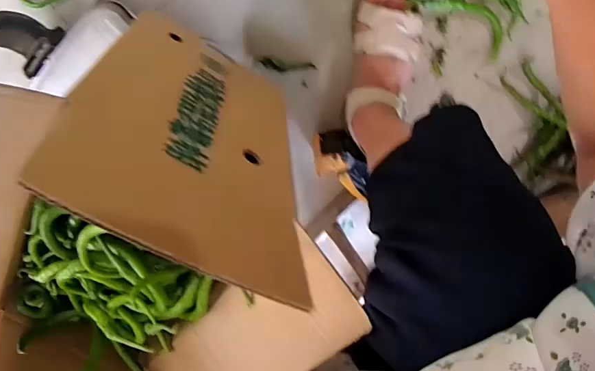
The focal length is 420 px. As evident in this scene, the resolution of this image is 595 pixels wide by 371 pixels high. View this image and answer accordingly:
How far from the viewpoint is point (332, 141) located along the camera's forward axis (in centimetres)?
62.3

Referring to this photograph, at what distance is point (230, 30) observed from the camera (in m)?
0.521

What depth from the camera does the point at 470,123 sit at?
0.985 ft

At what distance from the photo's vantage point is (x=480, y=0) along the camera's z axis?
1.657 ft

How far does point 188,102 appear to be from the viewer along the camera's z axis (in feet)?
1.080

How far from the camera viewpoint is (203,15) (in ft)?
1.648

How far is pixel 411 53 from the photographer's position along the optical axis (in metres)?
0.513

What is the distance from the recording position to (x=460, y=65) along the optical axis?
0.577 meters

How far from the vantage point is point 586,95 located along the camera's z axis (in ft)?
0.846

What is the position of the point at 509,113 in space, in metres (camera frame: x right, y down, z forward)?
(0.349, -0.116, 0.624)
